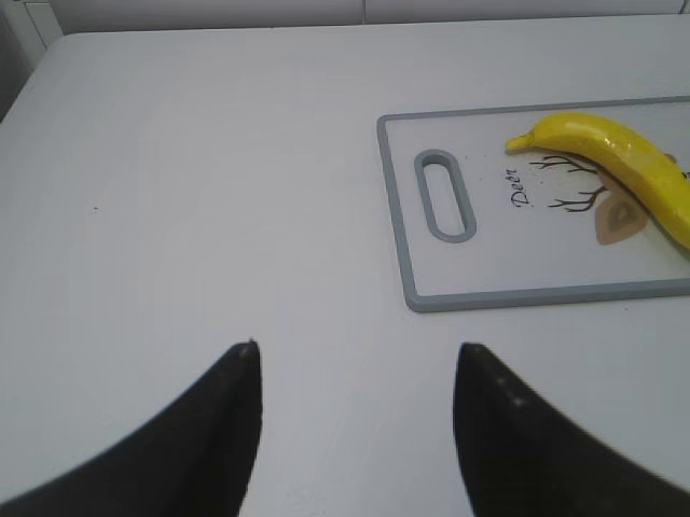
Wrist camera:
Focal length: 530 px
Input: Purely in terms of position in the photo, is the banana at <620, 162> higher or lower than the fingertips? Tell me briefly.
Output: The banana at <620, 162> is higher in the photo.
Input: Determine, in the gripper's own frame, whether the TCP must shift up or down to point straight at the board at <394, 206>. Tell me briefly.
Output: It's down.
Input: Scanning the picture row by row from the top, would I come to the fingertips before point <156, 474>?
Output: Yes.
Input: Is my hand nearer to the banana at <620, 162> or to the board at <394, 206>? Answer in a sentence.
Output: Of the banana at <620, 162> and the board at <394, 206>, the one with less distance to the fingertips is the board.
